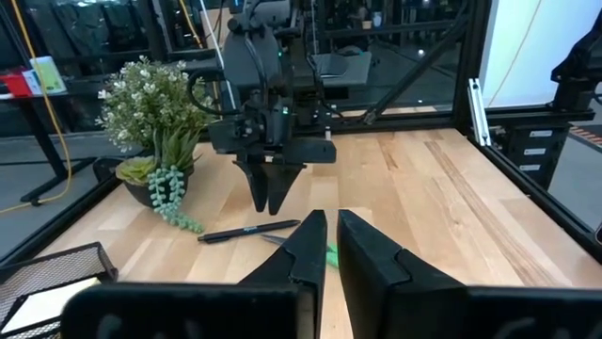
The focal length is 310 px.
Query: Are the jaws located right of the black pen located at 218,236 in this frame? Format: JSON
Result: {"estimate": true}
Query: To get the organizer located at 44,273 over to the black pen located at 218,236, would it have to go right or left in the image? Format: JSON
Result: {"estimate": "right"}
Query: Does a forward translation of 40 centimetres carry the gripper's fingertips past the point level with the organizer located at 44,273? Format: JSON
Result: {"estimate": true}
